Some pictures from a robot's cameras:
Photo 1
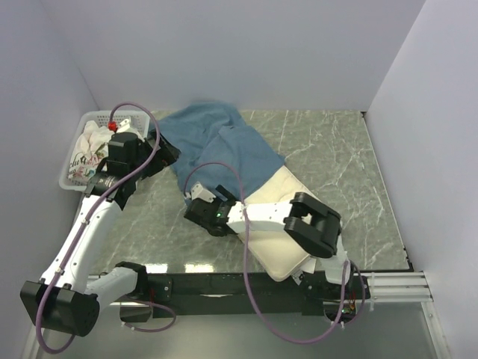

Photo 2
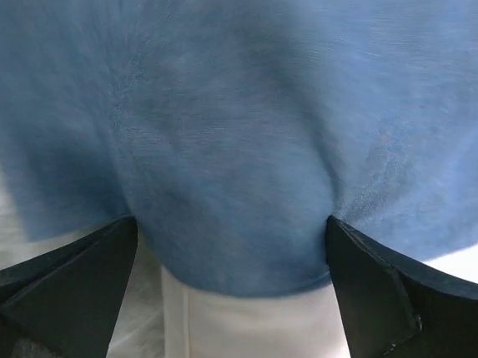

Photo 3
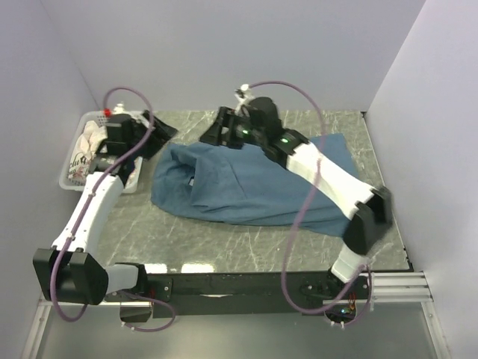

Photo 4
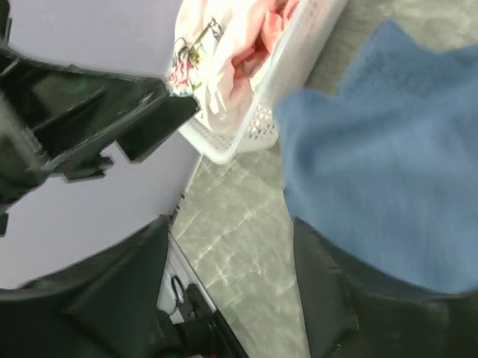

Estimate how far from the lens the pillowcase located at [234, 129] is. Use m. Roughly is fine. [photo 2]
0.15 m.
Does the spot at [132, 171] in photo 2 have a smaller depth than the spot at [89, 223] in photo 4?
Yep.
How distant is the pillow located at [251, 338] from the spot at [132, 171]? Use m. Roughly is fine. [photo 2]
0.11 m.
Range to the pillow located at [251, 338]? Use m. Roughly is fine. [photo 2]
0.17 m.
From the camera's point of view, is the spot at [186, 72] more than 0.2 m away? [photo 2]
Nope.
